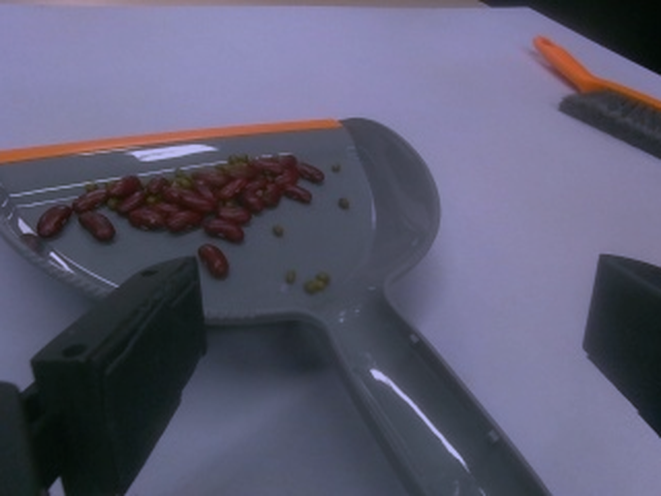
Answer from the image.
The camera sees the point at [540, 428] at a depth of 15.9 cm.
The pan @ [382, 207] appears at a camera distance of 22.7 cm.
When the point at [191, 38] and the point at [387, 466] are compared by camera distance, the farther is the point at [191, 38].
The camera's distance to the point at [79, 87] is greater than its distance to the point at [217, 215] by 6.3 cm.
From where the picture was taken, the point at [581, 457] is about 15.4 cm away.
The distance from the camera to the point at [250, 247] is 19.5 cm.
